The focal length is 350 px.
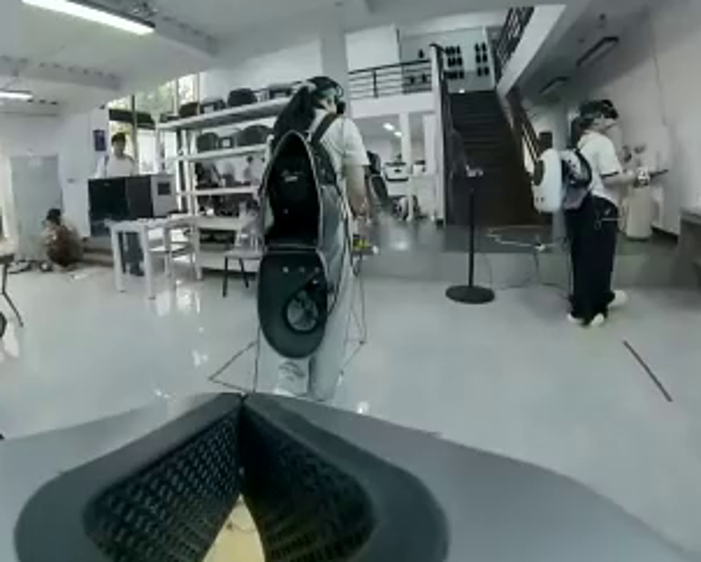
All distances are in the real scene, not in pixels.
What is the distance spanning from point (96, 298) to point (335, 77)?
342.4 cm

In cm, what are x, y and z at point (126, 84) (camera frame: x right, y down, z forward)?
(-301.7, -273.2, 373.8)

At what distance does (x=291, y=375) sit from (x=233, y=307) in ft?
4.94

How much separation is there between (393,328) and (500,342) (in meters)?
0.71

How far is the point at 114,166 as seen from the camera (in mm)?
3215

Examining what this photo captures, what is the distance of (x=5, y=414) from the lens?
1.29 meters

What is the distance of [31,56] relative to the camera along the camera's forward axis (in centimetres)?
252.7

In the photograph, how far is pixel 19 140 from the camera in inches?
139.51

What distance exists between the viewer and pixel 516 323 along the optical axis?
258.5 centimetres

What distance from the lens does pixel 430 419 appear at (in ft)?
5.42

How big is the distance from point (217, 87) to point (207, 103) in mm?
1896

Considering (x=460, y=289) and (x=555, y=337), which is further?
(x=460, y=289)

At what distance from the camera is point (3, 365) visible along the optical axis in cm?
167.2

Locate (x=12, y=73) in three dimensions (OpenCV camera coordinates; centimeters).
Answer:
(-397.3, -247.3, 249.8)

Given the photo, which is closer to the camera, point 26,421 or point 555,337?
point 26,421

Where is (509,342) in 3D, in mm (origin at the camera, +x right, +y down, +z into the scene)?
(1025, 404, 2330)

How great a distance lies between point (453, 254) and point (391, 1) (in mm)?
2553

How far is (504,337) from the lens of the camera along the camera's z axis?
2385mm

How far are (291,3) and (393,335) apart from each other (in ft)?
10.60

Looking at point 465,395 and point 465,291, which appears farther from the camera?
point 465,291

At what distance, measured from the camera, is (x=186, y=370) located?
1954 millimetres
